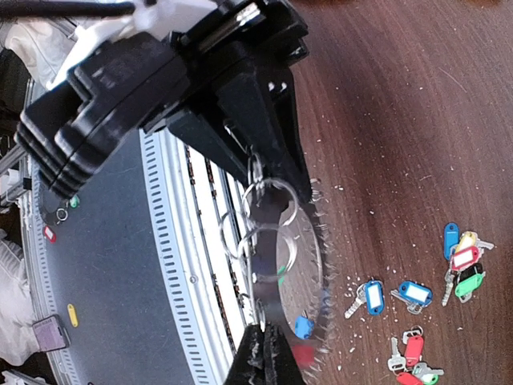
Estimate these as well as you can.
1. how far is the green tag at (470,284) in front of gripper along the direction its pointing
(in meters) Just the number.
0.138
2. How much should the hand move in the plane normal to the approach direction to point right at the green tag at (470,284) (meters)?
right by 0.280, then down by 0.137
